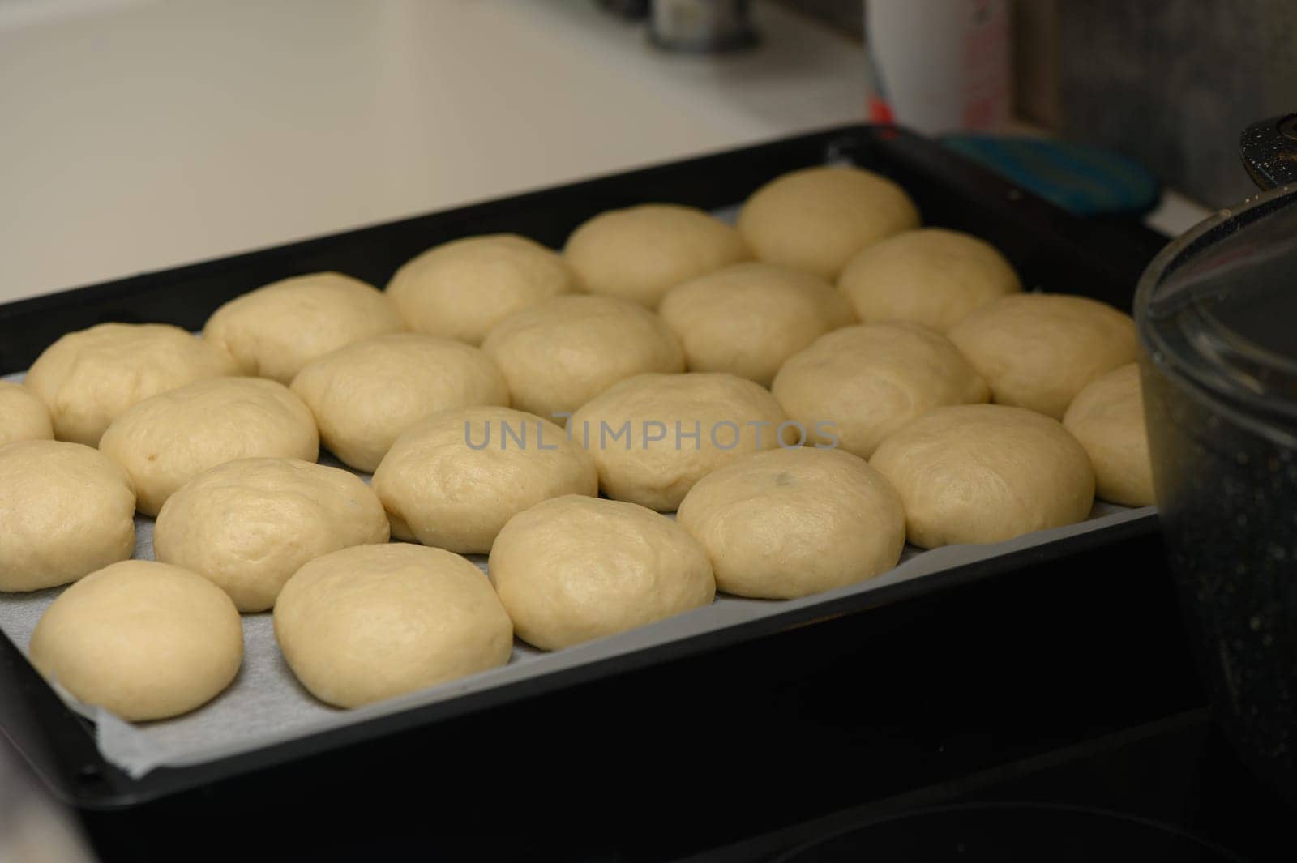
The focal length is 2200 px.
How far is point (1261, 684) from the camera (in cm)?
55.2
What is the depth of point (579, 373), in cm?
81.5
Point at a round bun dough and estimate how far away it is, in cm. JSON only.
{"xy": [389, 623], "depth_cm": 66.0}
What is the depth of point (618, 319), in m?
0.83
